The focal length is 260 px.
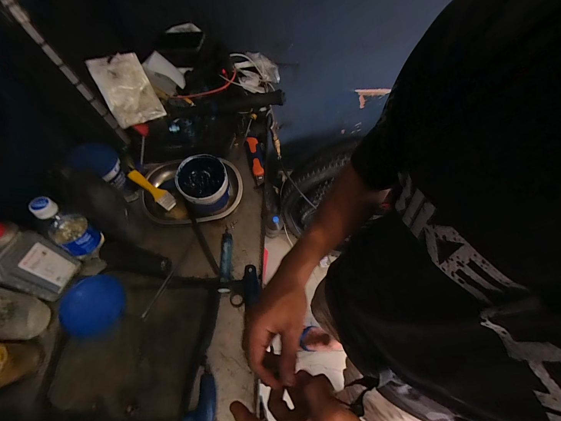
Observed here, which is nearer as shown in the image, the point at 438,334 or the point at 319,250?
the point at 438,334

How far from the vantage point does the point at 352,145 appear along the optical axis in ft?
3.618

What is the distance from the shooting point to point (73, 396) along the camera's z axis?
400mm

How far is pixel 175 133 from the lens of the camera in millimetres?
649

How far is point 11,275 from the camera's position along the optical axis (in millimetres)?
383

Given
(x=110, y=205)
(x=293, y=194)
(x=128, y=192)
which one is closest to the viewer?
(x=110, y=205)

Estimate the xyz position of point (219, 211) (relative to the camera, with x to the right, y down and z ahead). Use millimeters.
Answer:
(-137, 3, 582)

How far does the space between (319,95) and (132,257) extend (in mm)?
853

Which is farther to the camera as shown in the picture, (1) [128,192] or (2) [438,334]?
(1) [128,192]

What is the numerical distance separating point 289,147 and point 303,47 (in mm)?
394

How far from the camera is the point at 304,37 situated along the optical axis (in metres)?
0.789

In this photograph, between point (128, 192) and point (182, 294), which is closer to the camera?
point (182, 294)

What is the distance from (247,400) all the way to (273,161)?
1.041 meters

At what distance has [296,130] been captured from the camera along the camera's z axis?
109.7 cm

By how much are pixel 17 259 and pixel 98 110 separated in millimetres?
311

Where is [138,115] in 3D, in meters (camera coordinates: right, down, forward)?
(-0.340, -0.228, 0.618)

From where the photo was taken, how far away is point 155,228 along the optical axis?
0.550 meters

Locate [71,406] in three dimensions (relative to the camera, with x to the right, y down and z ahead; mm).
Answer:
(-319, 299, 393)

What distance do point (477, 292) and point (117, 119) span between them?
0.729m

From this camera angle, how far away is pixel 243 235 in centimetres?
56.8

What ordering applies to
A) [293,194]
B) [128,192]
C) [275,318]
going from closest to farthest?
[275,318] → [128,192] → [293,194]

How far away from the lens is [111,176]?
1.821 feet

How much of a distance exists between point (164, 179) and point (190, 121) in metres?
0.172
